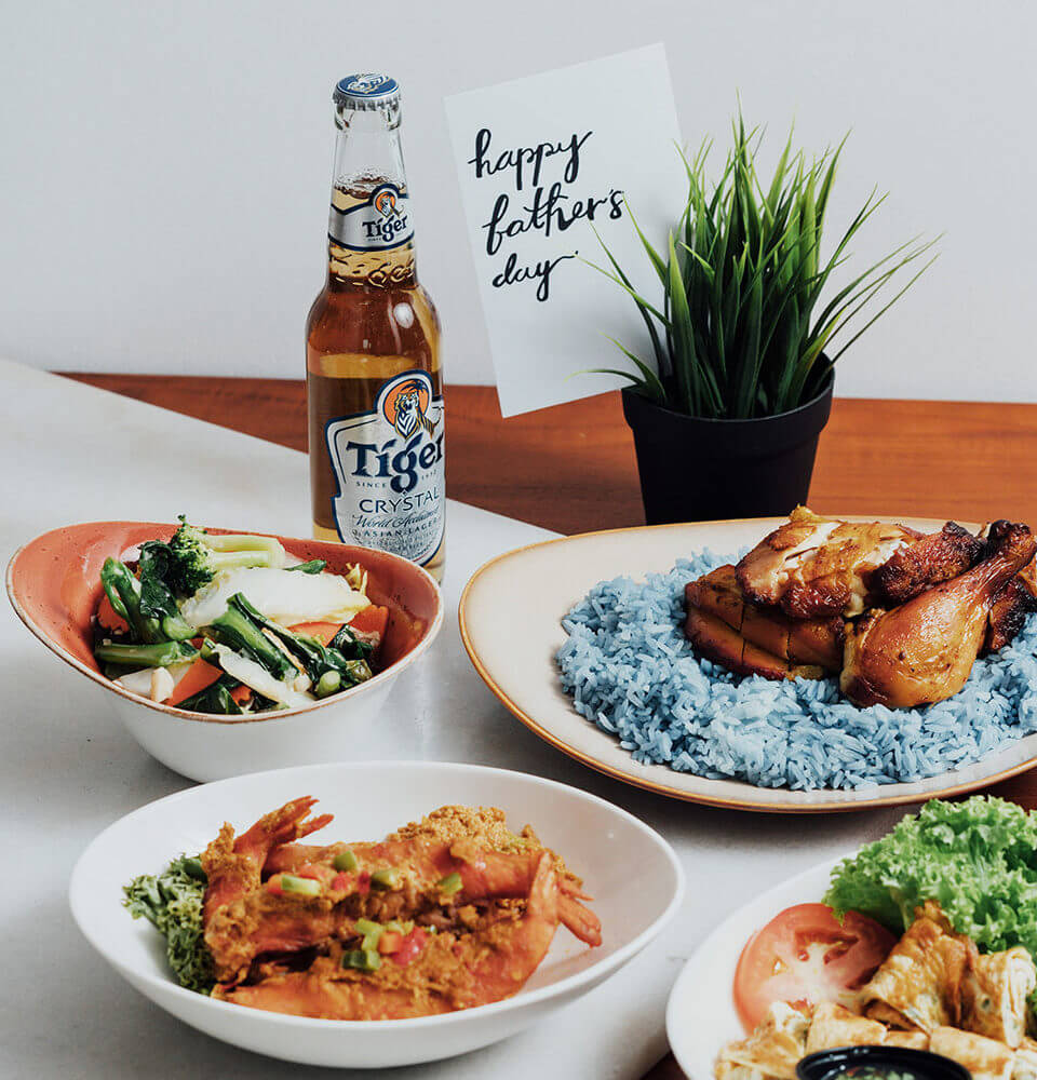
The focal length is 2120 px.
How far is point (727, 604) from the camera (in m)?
0.963
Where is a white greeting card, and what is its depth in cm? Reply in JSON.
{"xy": [556, 216], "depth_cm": 111.3}
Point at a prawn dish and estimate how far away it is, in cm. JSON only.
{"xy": [365, 914], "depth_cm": 77.9}
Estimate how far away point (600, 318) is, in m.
1.134
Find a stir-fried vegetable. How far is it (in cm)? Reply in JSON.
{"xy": [230, 629], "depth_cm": 91.2}
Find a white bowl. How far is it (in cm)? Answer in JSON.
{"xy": [372, 813], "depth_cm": 86.7}
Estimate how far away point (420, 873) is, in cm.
79.3
